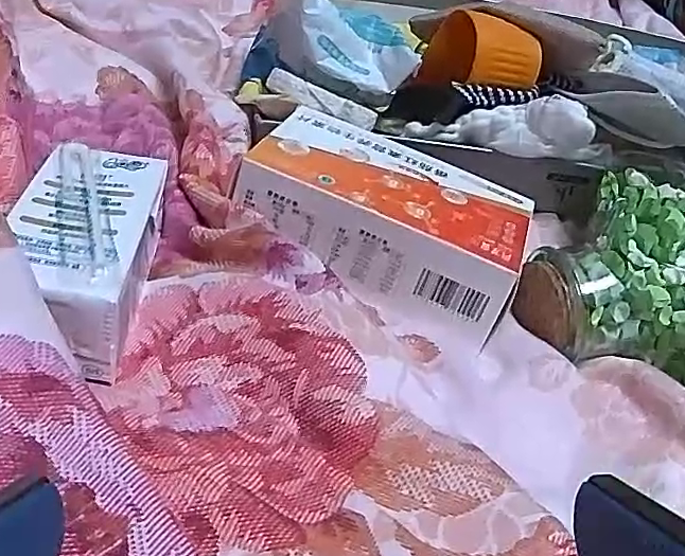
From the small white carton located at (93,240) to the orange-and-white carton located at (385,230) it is 11.8 cm.
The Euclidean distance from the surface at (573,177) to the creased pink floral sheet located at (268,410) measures 20.8 cm.
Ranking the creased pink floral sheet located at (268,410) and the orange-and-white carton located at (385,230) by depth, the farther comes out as the orange-and-white carton.
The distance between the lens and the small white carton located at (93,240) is 27.0 cm.
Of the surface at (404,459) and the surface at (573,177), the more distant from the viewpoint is the surface at (573,177).
